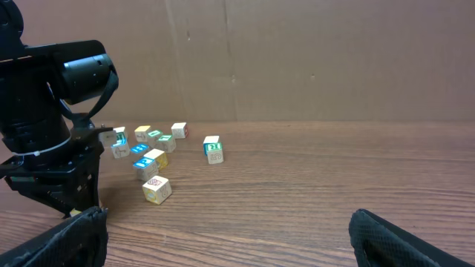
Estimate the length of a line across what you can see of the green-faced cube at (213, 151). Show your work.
Actual size ≈ 4.0 cm
Edge pixels: (213, 143), (215, 163)
Size in pixels = √((215 − 213)² + (163 − 143)²) = 20 px
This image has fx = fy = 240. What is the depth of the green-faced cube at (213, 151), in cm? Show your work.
Distance = focal length × actual size / size in pixels = 240 × 4.0 / 20 = 48.0 cm
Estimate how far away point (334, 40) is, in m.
0.520
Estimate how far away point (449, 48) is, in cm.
47.8
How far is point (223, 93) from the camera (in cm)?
63.4
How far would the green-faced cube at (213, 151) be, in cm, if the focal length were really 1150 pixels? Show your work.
Distance = focal length × actual size / size in pixels = 1150 × 4.0 / 20 = 230.0 cm
